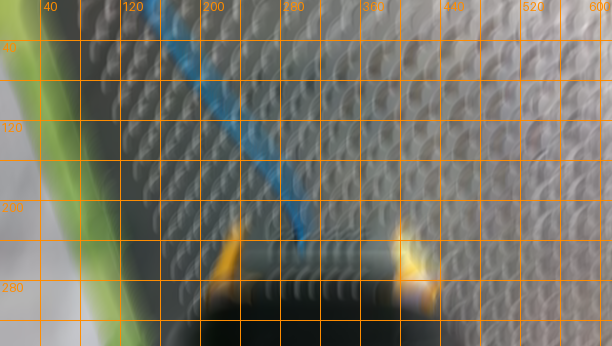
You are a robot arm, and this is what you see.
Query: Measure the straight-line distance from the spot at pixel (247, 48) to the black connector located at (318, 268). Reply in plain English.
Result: The Euclidean distance from the spot at pixel (247, 48) to the black connector located at (318, 268) measures 19.4cm.
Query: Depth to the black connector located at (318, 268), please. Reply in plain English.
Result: Relative to the camera, the black connector located at (318, 268) sits at a depth of 10.5cm.
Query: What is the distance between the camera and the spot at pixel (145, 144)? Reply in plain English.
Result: Relative to the camera, the spot at pixel (145, 144) sits at a depth of 29.9cm.
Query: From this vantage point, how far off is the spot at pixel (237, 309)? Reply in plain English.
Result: The distance from the camera to the spot at pixel (237, 309) is 8.3cm.
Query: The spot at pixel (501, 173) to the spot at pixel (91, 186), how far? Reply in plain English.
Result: Going straight from the spot at pixel (501, 173) to the spot at pixel (91, 186) covers 28.0cm.
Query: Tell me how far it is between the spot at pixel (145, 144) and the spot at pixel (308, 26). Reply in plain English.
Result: Straight-line distance, the spot at pixel (145, 144) to the spot at pixel (308, 26): 13.7cm.
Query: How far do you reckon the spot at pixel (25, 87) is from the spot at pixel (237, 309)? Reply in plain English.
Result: The spot at pixel (237, 309) lies at a distance from the spot at pixel (25, 87) of about 29.6cm.
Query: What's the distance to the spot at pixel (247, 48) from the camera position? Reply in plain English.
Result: The spot at pixel (247, 48) sits 26.4cm from the camera.
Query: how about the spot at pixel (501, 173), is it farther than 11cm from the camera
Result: yes
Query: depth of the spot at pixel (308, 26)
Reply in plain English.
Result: From the lens, the spot at pixel (308, 26) is about 25.4cm away.
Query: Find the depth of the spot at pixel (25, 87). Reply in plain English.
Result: The spot at pixel (25, 87) lies at roughly 29.9cm from the camera.
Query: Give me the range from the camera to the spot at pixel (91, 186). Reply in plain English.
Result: The scene depth at the spot at pixel (91, 186) is 31.6cm.
